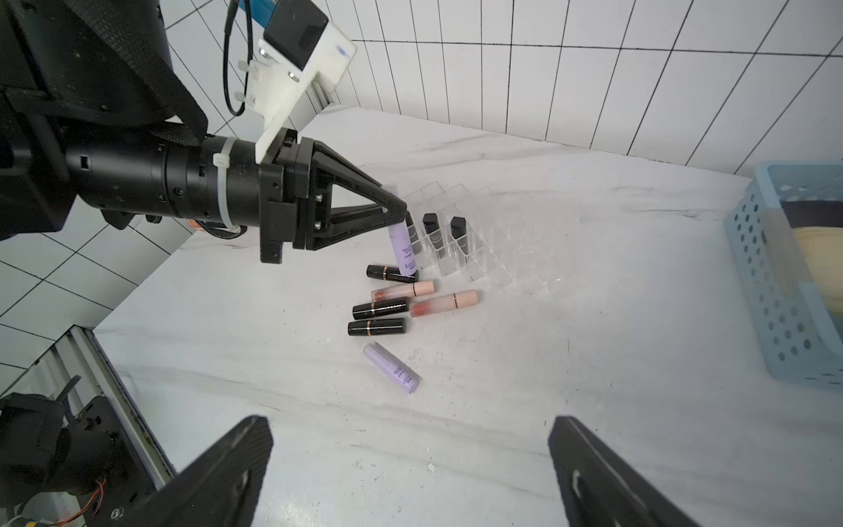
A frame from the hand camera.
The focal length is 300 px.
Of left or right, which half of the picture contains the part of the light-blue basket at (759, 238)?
right
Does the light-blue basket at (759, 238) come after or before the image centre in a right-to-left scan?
before
